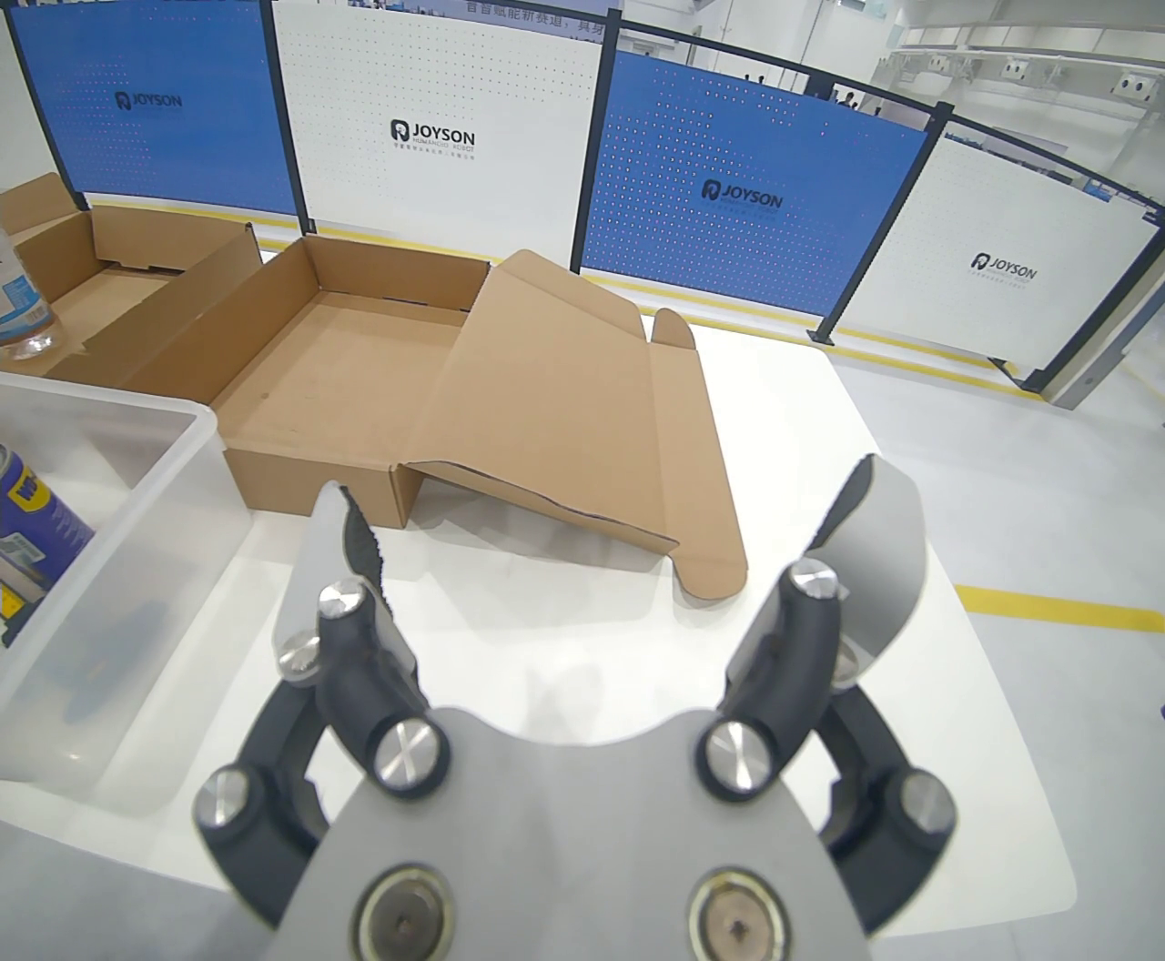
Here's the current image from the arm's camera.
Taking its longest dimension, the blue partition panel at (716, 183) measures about 138.7 cm.
